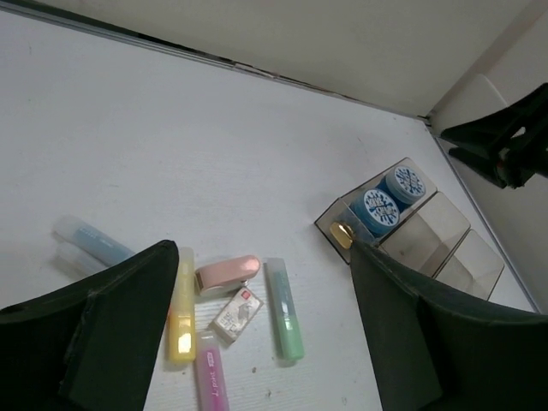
the depth at the light blue pen at (74, 230)?
Answer:
Around 327 millimetres
teleop check: sideways distance from claw to the green highlighter at (292, 347)?
Answer:
23 millimetres right
Is the gripper to the left of the pink highlighter at (211, 389) in the image? Reply YES or NO.
Answer:
NO
How far is the light blue pen at (74, 230) laterally from where the fingertips are?
Answer:
192 millimetres left
Compute the depth of the green highlighter at (292, 347) in camera coordinates.
Answer:
Around 353 millimetres
Depth of the pink highlighter at (211, 389) from the viewer?
Answer:
Around 300 millimetres
